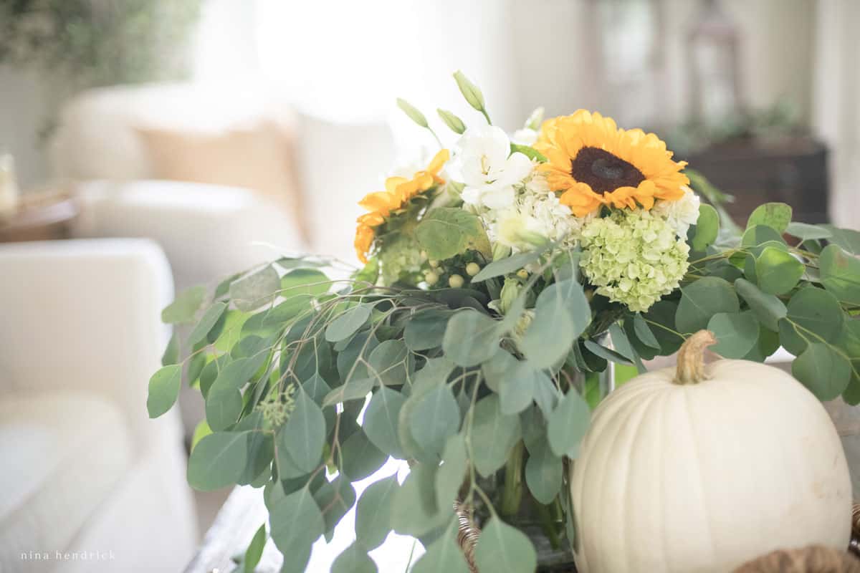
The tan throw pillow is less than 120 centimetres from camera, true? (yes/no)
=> no
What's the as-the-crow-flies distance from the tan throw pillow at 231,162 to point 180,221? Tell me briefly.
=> About 43 centimetres, straight-line.
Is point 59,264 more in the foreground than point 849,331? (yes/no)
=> no
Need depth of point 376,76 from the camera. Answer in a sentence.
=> The camera is 333 centimetres from point 376,76.
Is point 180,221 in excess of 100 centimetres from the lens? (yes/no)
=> yes
